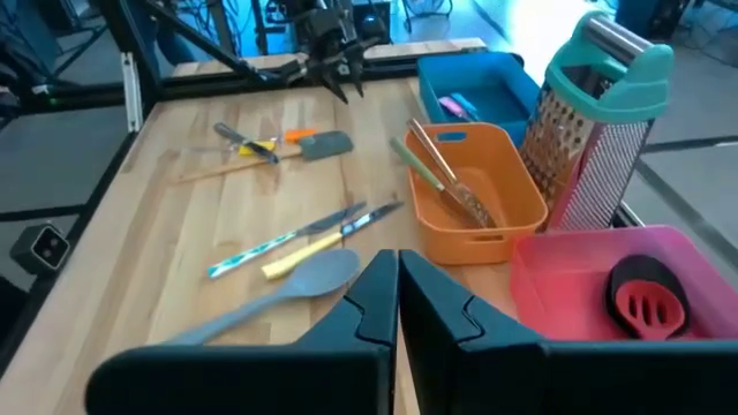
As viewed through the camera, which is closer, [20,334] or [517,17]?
[20,334]

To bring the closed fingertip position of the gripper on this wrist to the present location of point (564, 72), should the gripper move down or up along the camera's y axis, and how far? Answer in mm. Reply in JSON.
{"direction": "up", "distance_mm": 171}

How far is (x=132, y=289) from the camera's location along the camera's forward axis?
0.454 meters

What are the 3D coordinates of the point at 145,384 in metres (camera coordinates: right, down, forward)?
(-0.020, 0.017, 0.034)

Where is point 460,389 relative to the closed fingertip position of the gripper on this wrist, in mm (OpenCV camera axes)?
(5, 11, -48)

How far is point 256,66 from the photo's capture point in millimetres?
872

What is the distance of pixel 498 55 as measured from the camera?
29.43 inches

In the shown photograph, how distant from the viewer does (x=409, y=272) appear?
9.0cm

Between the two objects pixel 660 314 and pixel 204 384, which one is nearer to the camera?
pixel 204 384

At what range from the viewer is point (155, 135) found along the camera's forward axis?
27.32 inches

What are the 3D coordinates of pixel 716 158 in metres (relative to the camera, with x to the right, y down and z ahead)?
(1.778, -0.240, 1.893)

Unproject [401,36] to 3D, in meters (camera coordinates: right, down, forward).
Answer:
(0.293, -1.446, 3.199)

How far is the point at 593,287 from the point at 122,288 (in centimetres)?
56.1

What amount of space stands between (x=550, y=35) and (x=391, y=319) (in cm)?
367.9

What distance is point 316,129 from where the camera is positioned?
0.689 meters

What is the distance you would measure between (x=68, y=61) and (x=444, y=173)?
3.448m

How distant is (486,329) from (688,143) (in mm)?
2592

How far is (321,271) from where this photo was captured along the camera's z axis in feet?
1.462

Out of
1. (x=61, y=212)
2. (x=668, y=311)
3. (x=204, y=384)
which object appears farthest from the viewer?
(x=61, y=212)

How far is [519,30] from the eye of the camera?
3184mm

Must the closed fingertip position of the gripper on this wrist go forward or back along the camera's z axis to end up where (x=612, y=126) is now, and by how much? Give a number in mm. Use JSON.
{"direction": "forward", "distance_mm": 255}

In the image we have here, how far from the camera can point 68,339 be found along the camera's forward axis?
40.9 cm

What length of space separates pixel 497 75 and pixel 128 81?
0.727m

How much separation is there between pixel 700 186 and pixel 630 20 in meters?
1.997

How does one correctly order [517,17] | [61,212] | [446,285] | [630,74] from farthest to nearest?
1. [517,17]
2. [61,212]
3. [630,74]
4. [446,285]

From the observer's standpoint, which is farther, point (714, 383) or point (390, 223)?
point (390, 223)

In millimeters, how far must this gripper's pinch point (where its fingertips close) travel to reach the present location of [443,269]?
365
